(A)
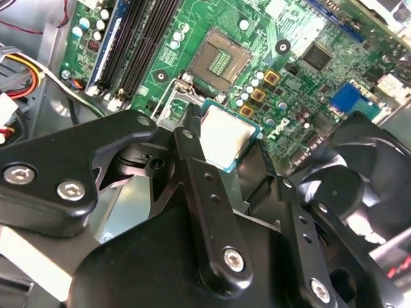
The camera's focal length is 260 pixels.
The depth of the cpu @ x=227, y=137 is 0.151 m.
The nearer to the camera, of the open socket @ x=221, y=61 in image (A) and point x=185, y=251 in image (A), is point x=185, y=251 in image (A).
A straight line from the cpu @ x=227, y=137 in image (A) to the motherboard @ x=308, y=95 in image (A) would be 0.122 m long.
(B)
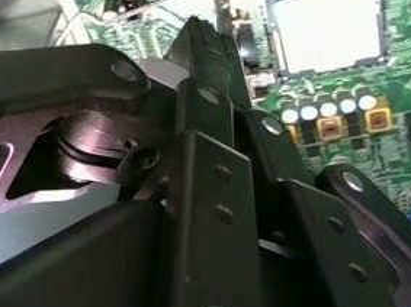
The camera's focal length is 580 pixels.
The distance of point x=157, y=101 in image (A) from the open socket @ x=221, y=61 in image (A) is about 0.070 m.
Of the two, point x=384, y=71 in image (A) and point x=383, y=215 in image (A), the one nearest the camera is point x=383, y=215 in image (A).
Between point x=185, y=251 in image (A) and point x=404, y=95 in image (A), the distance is 0.216 m.
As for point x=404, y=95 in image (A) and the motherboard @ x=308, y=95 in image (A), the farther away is the motherboard @ x=308, y=95 in image (A).
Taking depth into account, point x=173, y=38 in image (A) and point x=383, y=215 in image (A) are 0.191 m apart.
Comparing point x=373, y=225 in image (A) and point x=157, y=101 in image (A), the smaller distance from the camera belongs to point x=373, y=225 in image (A).
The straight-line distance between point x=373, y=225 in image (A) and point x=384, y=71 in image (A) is 0.128 m.
